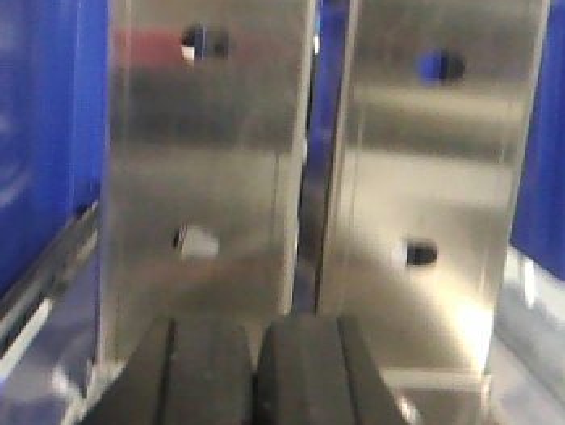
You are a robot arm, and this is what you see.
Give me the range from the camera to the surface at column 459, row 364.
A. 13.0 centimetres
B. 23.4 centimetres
B. 23.4 centimetres
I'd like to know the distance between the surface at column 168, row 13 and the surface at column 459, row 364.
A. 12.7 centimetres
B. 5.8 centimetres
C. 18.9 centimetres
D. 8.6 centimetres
A. 12.7 centimetres
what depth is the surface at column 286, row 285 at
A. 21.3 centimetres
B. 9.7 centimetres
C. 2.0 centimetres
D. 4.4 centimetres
A. 21.3 centimetres
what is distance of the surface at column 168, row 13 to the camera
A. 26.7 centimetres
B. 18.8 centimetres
B. 18.8 centimetres
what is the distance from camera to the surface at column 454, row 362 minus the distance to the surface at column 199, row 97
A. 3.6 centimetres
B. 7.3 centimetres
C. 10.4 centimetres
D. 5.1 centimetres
A. 3.6 centimetres
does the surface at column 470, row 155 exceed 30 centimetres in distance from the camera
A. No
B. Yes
A. No
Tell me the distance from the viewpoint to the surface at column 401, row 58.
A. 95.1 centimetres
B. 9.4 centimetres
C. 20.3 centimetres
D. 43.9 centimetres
C. 20.3 centimetres
